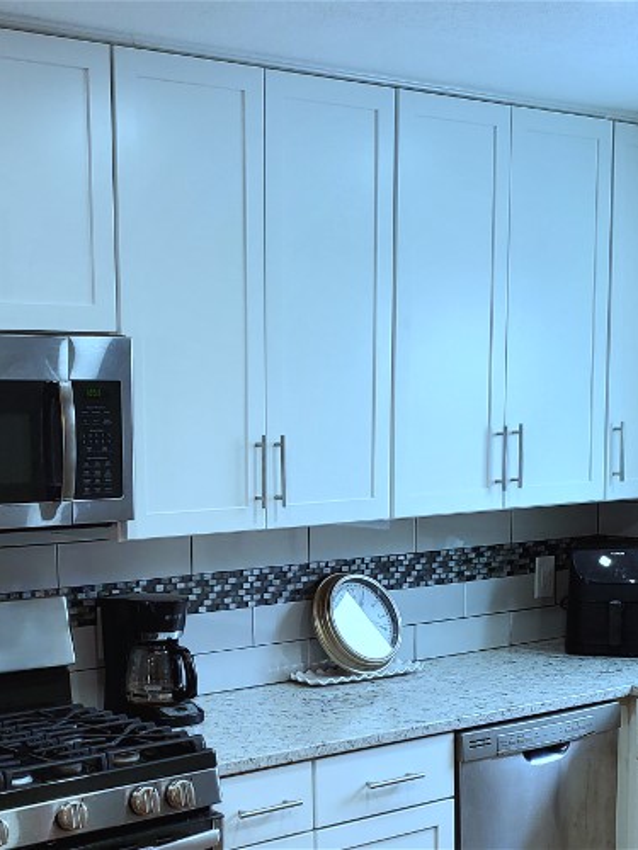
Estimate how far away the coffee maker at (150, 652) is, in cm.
274.4
